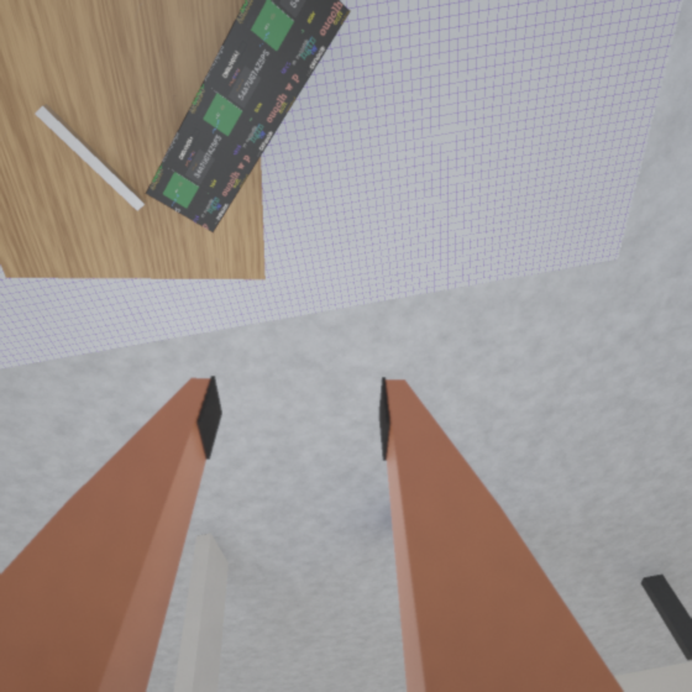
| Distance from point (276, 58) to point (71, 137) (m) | 0.201 m |
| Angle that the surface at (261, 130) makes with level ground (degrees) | 0° |
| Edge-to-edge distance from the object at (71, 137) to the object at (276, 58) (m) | 0.038 m |
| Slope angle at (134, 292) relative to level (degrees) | 0° |
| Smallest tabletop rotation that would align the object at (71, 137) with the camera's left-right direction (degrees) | 55° |
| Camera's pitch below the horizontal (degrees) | 52° |
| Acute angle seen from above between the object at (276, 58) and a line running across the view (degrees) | 53° |
